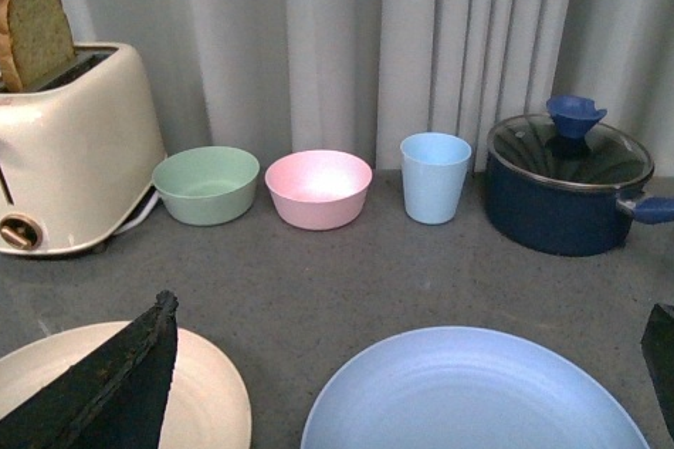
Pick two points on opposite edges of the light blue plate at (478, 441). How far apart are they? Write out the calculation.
True span ≈ 22.0 cm
Edge pixels: (305, 426), (637, 426)
Span in pixels = 637 − 305 = 332 px
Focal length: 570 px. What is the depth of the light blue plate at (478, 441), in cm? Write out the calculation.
Depth = focal length × true span ÷ span in pixels = 570 × 22.0 ÷ 332 = 37.8 cm
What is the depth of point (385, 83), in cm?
68.3
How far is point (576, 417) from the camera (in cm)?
39.8
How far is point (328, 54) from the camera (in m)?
0.65
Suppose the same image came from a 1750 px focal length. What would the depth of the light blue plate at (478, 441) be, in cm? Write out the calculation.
Depth = focal length × true span ÷ span in pixels = 1750 × 22.0 ÷ 332 = 116.0 cm
